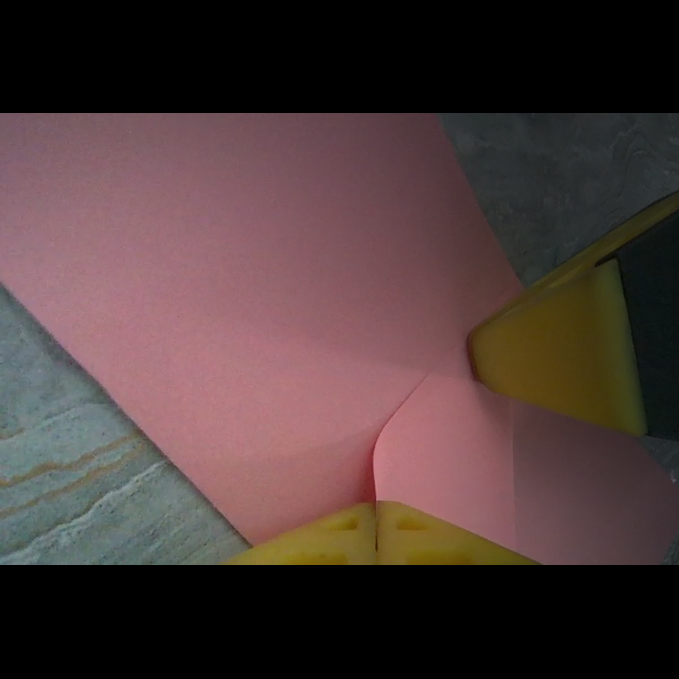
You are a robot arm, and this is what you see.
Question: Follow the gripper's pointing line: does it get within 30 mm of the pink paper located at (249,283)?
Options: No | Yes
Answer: No

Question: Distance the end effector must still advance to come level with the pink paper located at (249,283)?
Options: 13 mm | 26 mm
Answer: 13 mm

